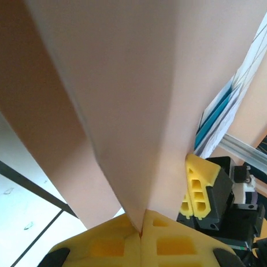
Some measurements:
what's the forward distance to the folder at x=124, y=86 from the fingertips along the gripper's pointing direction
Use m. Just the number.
0.020
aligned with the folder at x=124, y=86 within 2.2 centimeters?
Nope
